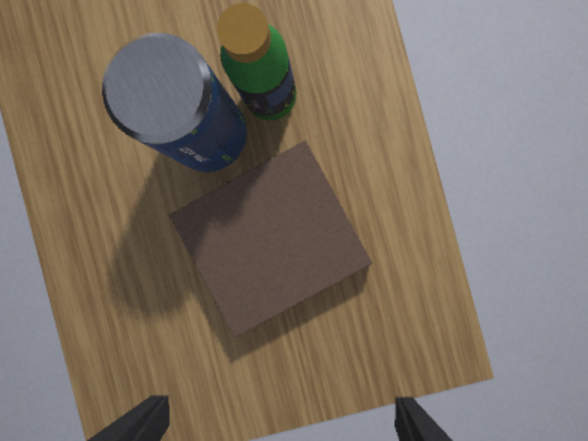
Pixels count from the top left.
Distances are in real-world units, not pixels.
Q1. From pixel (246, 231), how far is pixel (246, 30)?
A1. 15.1 cm.

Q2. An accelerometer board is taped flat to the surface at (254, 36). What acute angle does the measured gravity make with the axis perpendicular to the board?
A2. 1 deg.

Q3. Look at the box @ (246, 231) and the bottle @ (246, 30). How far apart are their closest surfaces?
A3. 3.1 cm.

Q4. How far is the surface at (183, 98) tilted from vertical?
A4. 90 deg.

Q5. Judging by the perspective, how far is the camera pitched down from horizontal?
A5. 84 deg.

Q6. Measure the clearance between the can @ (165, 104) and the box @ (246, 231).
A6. 1.6 cm.

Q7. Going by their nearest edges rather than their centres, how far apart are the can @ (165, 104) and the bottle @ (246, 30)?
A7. 0.6 cm.

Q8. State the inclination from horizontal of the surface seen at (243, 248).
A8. 0 deg.

